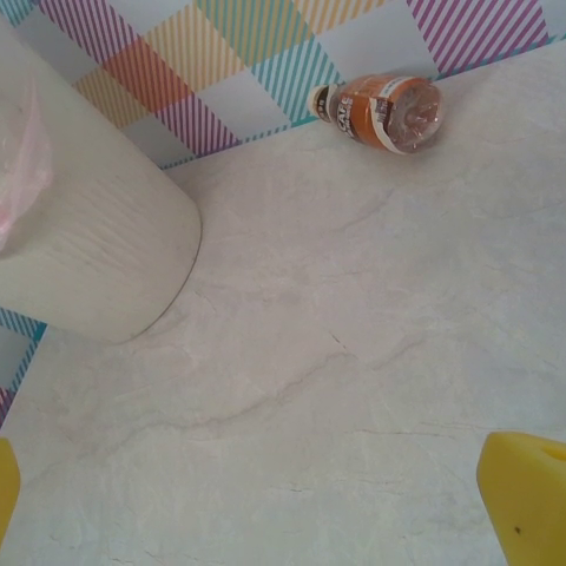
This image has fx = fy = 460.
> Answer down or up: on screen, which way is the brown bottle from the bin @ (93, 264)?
up
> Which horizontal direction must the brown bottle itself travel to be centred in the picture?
left
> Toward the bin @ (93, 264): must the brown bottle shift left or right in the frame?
left
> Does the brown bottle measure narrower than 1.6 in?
nope
